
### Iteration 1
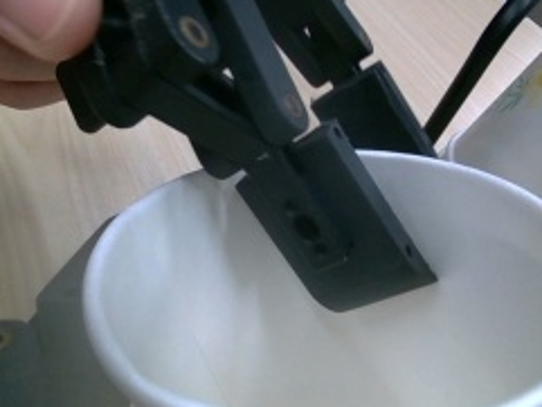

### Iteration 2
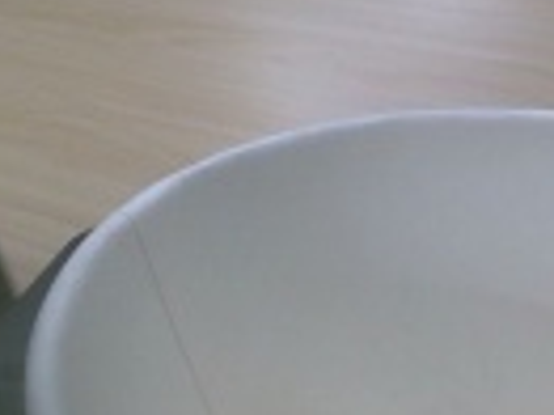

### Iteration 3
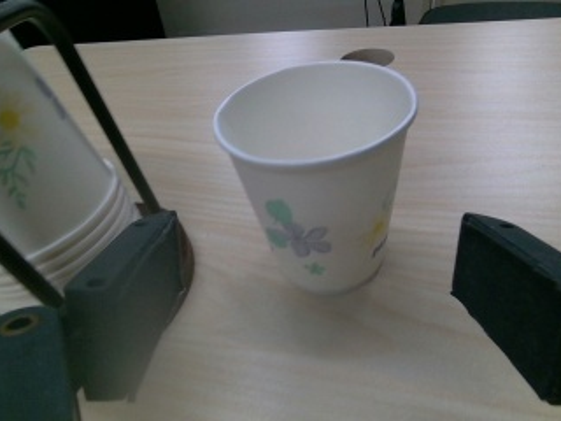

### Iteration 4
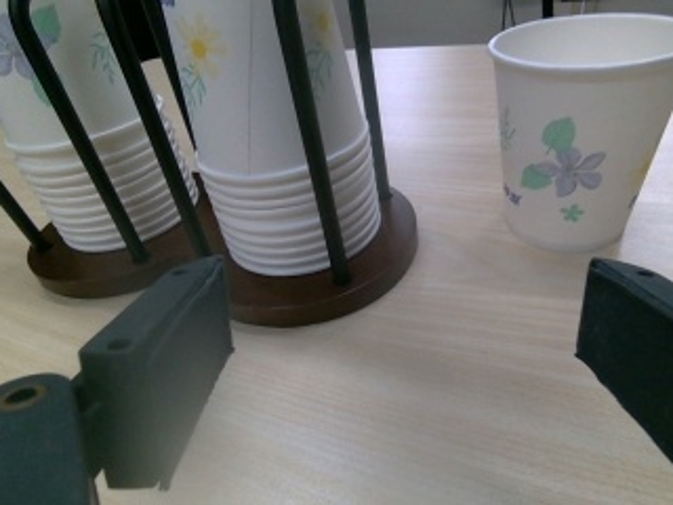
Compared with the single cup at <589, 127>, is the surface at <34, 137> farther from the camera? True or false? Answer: true
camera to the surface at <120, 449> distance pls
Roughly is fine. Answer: 7 centimeters
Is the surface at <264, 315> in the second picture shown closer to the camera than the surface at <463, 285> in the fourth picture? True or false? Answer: true
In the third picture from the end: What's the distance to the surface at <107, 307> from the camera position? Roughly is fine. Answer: 8 centimeters
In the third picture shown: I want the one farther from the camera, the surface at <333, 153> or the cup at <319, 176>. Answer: the surface at <333, 153>
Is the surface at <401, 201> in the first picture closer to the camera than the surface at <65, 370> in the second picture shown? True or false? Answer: false
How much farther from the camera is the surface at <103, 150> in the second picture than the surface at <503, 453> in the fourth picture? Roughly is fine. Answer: 22 centimeters
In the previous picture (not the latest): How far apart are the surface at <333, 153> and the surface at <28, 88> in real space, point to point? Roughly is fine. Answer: 12 centimeters
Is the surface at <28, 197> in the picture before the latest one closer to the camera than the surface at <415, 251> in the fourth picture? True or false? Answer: true
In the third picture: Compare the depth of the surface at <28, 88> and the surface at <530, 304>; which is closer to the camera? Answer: the surface at <530, 304>
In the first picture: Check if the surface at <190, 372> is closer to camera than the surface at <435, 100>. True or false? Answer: true
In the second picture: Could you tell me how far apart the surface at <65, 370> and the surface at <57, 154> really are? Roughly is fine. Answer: 28 centimeters
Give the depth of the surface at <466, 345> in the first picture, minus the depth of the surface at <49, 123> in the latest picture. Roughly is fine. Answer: -10 centimeters
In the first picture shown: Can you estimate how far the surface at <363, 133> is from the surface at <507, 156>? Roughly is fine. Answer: 5 centimeters
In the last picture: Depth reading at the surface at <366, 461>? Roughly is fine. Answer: 13 centimeters
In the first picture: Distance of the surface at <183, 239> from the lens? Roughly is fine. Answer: 9 centimeters
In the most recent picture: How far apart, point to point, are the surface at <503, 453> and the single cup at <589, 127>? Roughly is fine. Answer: 11 centimeters
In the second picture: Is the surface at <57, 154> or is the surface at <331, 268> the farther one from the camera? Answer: the surface at <57, 154>
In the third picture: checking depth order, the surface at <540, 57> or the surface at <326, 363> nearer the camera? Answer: the surface at <326, 363>
